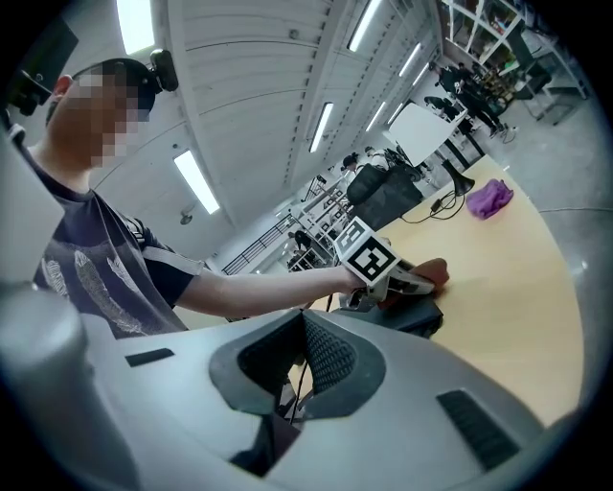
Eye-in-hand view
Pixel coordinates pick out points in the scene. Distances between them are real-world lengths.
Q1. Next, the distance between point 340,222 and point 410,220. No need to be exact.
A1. 11 ft

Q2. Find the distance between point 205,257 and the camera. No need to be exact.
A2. 12 ft

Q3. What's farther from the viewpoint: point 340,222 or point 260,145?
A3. point 340,222

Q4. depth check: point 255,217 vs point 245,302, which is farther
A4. point 255,217

